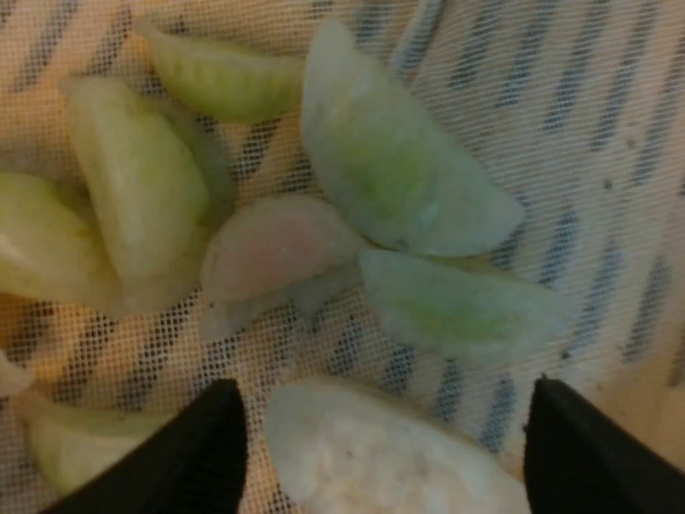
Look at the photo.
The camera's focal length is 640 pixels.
**Next: point 120,140 or point 349,300, which is closer to the camera?**
point 120,140

**how far away is point 352,198 from the camera in this shot
Give it in millimeters.**
about 140 millimeters

**Along the viewing direction, how far away is point 156,183 in millimeters?**
about 126 millimeters

**Estimate how far from the lens point 119,62 is. Give it in millimeters.**
about 143 millimeters

